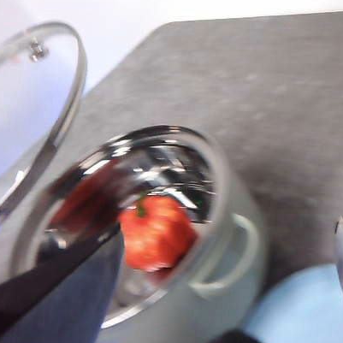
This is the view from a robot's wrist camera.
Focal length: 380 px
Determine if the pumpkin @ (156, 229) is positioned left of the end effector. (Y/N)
Y

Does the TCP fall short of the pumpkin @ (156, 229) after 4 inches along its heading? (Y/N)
Y

